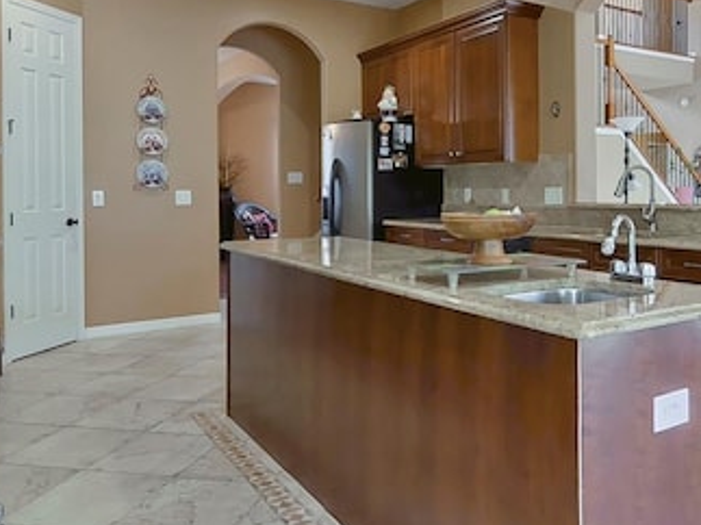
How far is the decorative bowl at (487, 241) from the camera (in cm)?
231.6
